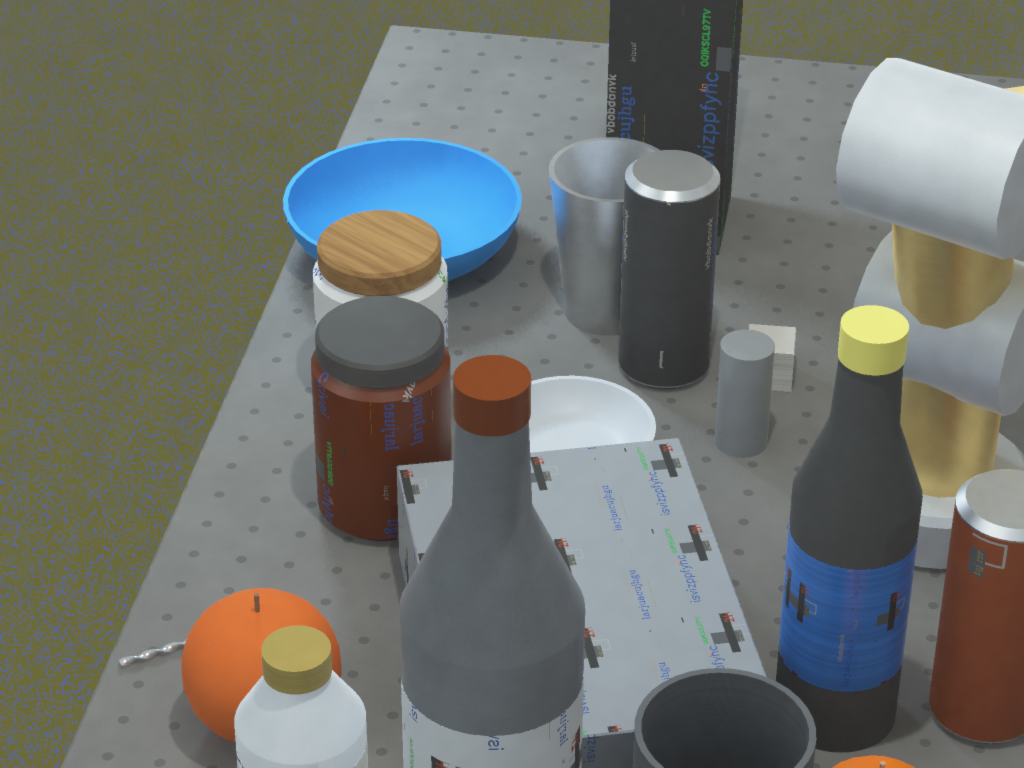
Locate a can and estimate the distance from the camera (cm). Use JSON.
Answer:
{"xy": [668, 268], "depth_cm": 143.9}

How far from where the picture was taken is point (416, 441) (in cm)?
133.9

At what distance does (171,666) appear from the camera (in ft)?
4.258

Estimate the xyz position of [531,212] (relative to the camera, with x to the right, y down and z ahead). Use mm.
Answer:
(12, -110, 1649)

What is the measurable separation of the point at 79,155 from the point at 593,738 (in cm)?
231.1

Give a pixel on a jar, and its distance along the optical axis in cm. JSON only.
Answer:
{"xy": [377, 408], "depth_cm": 132.0}

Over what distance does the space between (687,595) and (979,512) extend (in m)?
0.151

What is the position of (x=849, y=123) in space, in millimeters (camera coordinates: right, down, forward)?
(160, -123, 1220)

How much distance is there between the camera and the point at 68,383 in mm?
2945

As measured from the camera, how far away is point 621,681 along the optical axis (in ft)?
3.939

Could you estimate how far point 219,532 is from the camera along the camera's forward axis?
4.543ft

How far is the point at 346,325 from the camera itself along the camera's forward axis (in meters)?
1.339

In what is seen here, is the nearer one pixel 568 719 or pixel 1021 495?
pixel 568 719

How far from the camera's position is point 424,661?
1.034 m

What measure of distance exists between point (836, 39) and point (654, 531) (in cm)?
242.8

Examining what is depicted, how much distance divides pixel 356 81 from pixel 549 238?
1.937 m

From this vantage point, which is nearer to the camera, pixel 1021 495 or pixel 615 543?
pixel 1021 495

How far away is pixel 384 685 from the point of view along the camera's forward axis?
128.7 centimetres

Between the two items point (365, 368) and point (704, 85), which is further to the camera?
point (704, 85)
